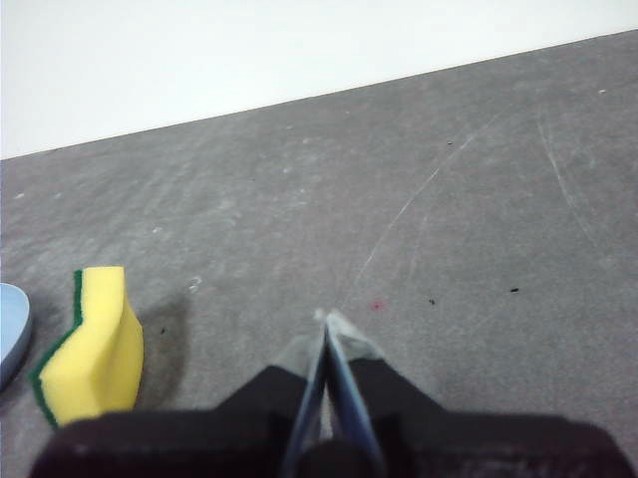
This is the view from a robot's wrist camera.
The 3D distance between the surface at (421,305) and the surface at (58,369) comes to 20.9 cm.
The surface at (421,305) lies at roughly 29.5 cm from the camera.
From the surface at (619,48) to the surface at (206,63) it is 60.0 cm.
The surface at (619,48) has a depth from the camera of 61.4 cm.
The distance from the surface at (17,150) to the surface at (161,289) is 64.0 cm.
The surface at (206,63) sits 71.7 cm from the camera.
